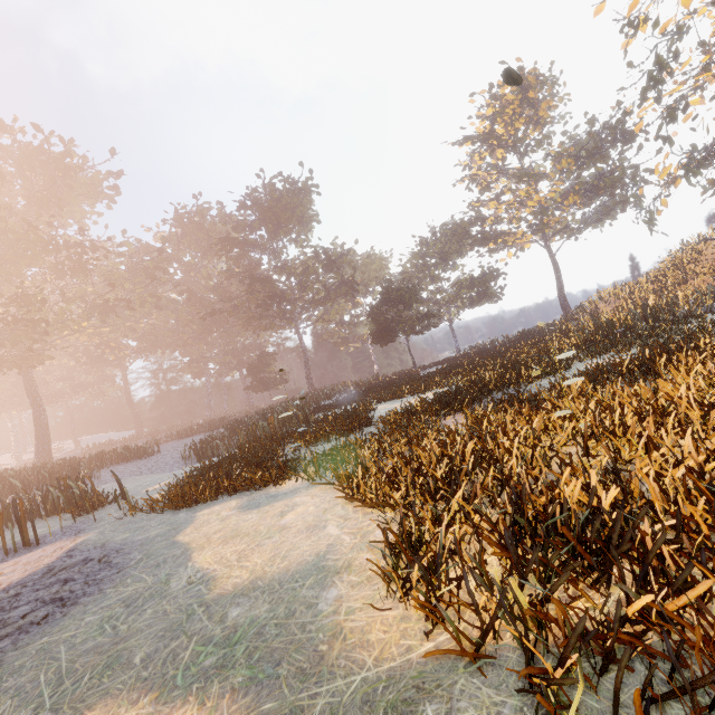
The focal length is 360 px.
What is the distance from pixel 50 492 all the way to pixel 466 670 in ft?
49.7

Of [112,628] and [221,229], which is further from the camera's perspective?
[221,229]

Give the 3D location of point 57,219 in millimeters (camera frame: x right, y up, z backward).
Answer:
(-33195, 15269, -39562)

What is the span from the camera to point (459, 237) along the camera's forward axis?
1900 inches

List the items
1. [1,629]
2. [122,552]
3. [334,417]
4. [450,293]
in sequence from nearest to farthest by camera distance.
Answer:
[1,629] < [122,552] < [334,417] < [450,293]

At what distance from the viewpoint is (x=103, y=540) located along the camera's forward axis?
22.4 ft

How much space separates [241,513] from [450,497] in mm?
4049

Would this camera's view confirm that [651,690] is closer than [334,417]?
Yes

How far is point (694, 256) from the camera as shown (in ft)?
88.9

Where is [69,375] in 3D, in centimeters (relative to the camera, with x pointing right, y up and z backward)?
(-4609, -295, -5728)

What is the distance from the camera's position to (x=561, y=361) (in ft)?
37.0

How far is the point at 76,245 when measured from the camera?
32.6 meters

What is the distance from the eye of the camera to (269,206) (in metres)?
39.8

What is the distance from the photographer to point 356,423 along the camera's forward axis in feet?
36.3

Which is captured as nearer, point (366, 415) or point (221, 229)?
point (366, 415)

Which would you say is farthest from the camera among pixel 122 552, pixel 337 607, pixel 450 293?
pixel 450 293

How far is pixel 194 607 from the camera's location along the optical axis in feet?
11.3

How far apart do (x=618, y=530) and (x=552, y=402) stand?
4408 mm

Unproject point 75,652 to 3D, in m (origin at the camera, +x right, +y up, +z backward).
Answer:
(-2.57, -2.69, -3.25)

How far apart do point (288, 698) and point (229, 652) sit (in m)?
0.79

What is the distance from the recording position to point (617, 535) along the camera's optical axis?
2.14m

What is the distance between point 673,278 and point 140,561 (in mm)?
35723

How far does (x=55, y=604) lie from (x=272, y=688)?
4.06 metres
